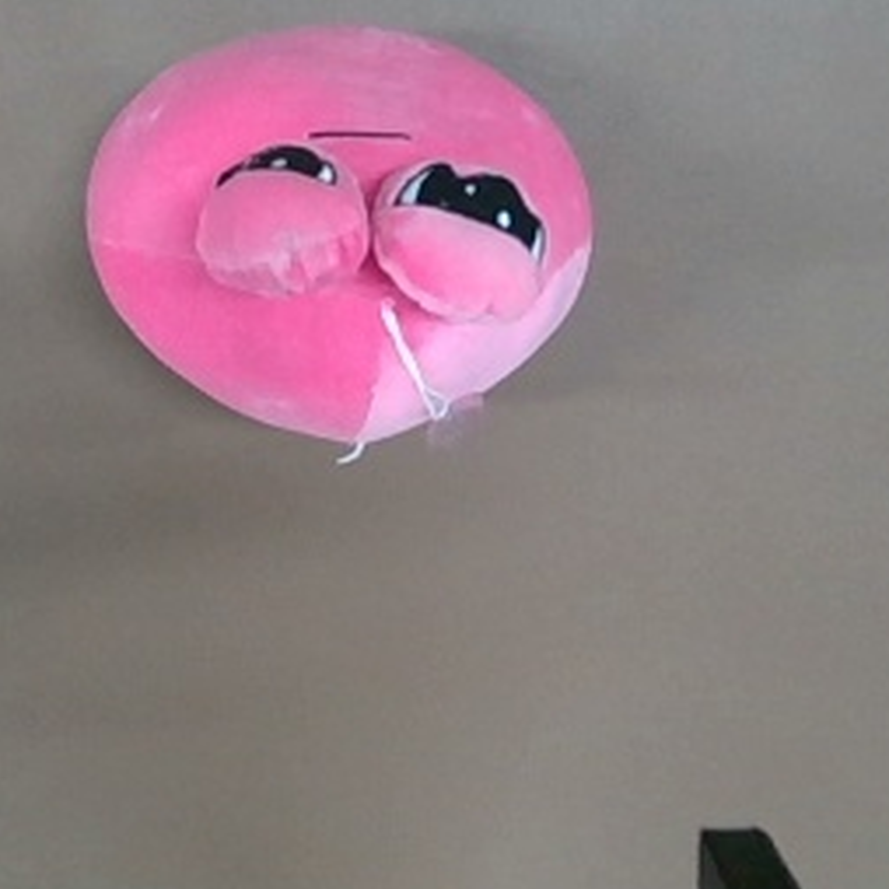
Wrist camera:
Width of the toy seen at (337,222) please. Give it in mm. Answer in JSON. Answer: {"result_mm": 161}
Tell me the distance from the viewpoint to the toy seen at (337,222). Give it in mm. Answer in JSON. Answer: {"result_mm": 392}
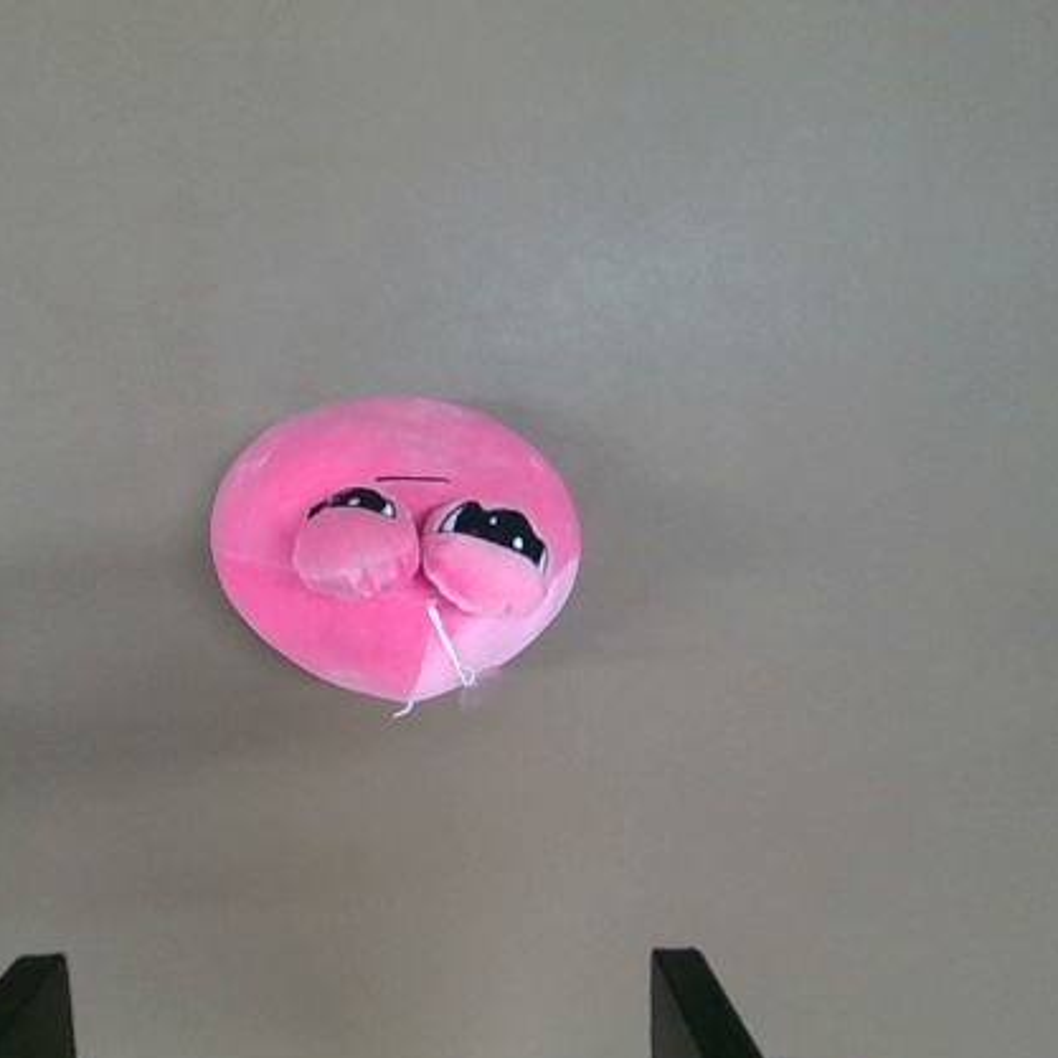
Tell me the distance from the viewpoint to the toy seen at (397,539). Give it in mm. Answer in JSON. Answer: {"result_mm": 389}
